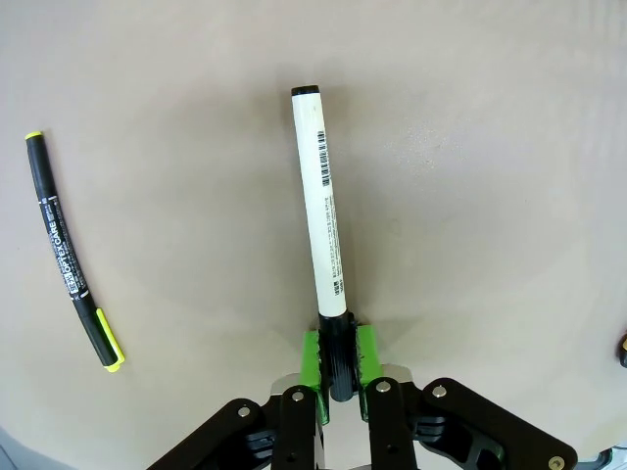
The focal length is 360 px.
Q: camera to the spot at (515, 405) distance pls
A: approx. 17.0 cm
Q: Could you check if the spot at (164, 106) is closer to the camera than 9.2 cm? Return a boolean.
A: false
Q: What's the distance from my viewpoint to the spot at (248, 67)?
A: approx. 12.3 cm
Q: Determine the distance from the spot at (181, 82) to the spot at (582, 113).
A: approx. 17.1 cm
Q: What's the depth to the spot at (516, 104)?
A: approx. 11.9 cm
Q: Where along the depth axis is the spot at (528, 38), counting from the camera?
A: approx. 10.9 cm
